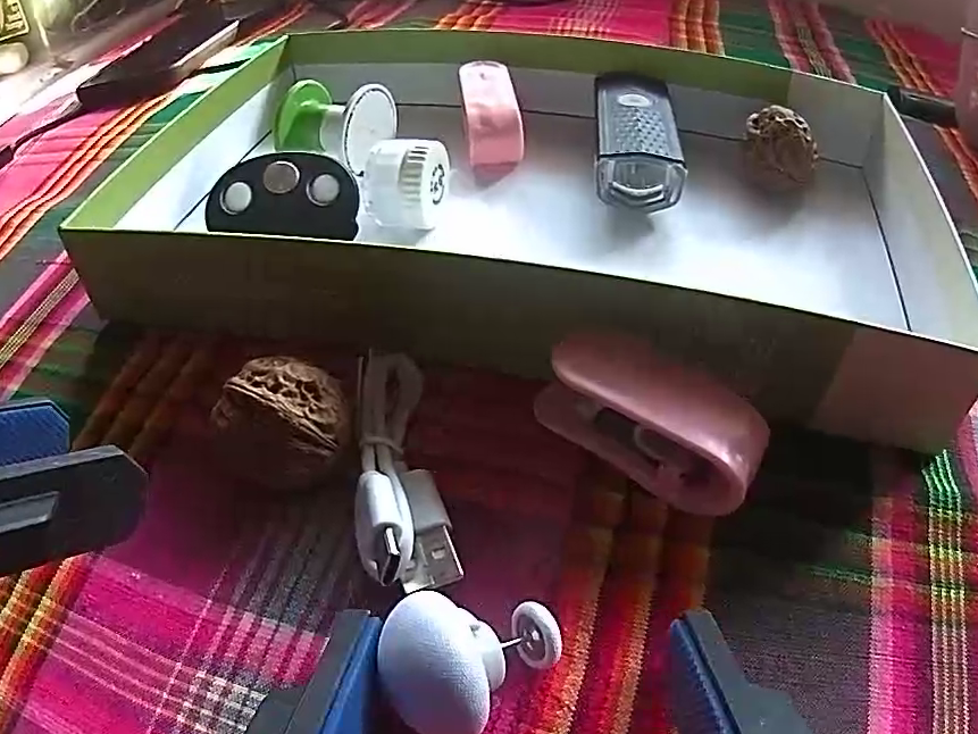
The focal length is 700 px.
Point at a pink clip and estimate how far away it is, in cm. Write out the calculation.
Position in the image: (657, 424)
Edge pixels: (552, 357), (753, 478)
Size in pixels = sqrt((753 - 552)^2 + (478 - 357)^2) = 235 px
Actual size ≈ 4.6 cm
Depth = focal length * actual size / size in pixels = 700 * 4.6 / 235 = 13.7 cm
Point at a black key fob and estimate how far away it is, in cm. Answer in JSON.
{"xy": [284, 193], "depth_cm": 18.7}
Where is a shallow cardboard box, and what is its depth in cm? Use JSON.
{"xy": [525, 310], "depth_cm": 14.8}
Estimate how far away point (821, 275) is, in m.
0.194
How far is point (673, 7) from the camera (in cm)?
37.5
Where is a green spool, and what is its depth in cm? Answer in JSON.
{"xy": [303, 114], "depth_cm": 20.9}
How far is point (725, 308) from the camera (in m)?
0.135
